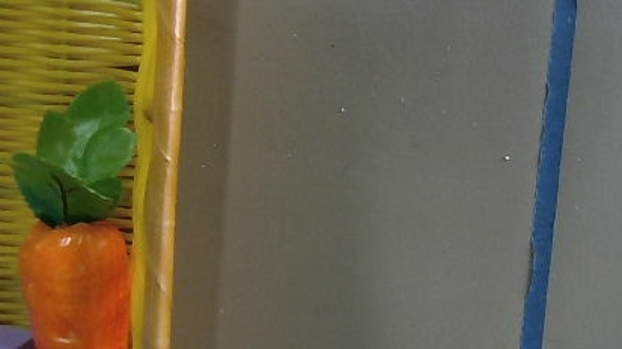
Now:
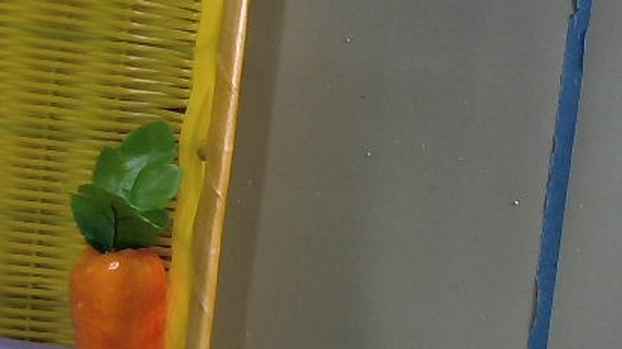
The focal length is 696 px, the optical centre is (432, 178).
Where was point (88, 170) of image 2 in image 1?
[33, 138]
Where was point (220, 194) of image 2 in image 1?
[170, 160]
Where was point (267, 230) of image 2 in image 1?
[236, 197]
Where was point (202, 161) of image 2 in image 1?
[150, 123]
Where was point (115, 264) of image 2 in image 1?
[66, 239]
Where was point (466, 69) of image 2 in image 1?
[446, 11]
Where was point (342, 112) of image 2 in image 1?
[311, 64]
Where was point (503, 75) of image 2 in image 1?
[488, 16]
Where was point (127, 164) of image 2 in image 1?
[76, 130]
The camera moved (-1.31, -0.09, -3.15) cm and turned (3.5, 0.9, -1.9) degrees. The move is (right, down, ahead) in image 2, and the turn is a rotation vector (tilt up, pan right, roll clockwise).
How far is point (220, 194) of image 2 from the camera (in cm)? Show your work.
Same point in image 1: (170, 160)
Lens distortion: small
Without the rotation = (170, 160) rotated by (-3.5, -0.9, 1.9) degrees = (158, 194)
Disparity in x = 158 - 220 = -62 px
Pixels from centre = 158 - 432 = -274 px
Depth = (focal length * move right - pixels from centre * move ahead) / disparity = (696 * (-1.31) - (-274) * (-3.15)) / (-62) = (-911.76 - 863.1) / (-62) = -1774.86 / (-62) = 28.6 cm
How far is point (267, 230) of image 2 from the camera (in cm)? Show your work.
Same point in image 1: (236, 197)
Lens distortion: small
Without the rotation = (236, 197) rotated by (-3.5, -0.9, 1.9) degrees = (222, 233)
Disparity in x = 222 - 267 = -45 px
Pixels from centre = 222 - 432 = -210 px
Depth = (focal length * move right - pixels from centre * move ahead) / disparity = (696 * (-1.31) - (-210) * (-3.15)) / (-45) = (-911.76 - 661.5) / (-45) = -1573.26 / (-45) = 35.0 cm
